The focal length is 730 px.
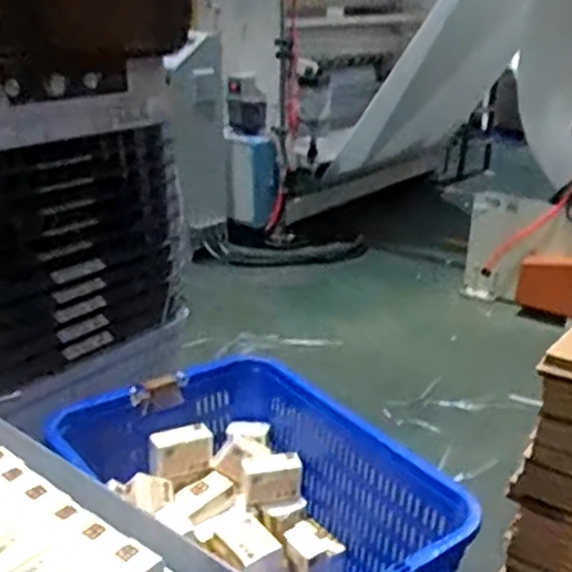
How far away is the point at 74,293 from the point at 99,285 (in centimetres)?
7.4

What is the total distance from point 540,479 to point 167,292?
37.09 inches

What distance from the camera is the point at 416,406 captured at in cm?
265.1

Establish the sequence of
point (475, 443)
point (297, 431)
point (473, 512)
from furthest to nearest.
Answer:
point (475, 443) → point (297, 431) → point (473, 512)

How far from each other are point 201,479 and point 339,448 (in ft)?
0.96

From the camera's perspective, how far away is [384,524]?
134.7cm

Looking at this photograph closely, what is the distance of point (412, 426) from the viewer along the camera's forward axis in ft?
8.50

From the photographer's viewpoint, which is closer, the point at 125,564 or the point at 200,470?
the point at 125,564

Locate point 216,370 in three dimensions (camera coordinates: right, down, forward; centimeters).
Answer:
(-14.8, 18.6, 157.7)

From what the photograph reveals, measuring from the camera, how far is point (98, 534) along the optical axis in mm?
745

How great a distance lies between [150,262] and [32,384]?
39.3 cm

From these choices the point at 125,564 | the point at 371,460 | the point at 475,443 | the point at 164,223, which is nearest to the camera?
the point at 125,564

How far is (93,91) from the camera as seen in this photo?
5.030 feet

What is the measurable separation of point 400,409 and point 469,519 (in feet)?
5.17

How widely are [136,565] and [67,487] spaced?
6.39 inches

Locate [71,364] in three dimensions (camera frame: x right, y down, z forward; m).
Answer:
(-0.469, 0.176, 1.637)

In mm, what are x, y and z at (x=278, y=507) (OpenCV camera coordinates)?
(-15, 456, 1467)

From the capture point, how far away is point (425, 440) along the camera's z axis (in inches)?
99.58

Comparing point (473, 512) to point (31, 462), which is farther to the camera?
point (473, 512)

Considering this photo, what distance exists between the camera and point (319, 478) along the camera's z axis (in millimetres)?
1490

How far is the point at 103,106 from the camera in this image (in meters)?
1.56

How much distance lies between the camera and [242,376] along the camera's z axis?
5.260ft

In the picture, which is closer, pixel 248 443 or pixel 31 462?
pixel 31 462
